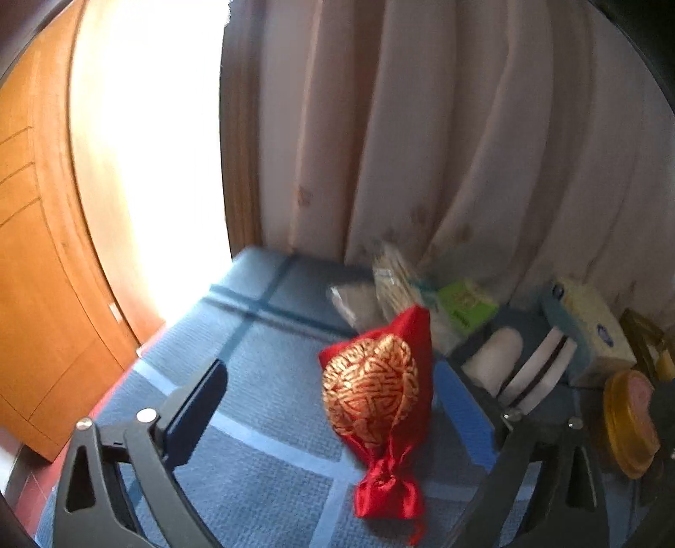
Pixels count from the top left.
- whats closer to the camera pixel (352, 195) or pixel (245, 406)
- Pixel (245, 406)
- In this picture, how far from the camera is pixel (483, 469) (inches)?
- 5 inches
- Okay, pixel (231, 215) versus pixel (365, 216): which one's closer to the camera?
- Pixel (365, 216)
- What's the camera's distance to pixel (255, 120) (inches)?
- 10 inches
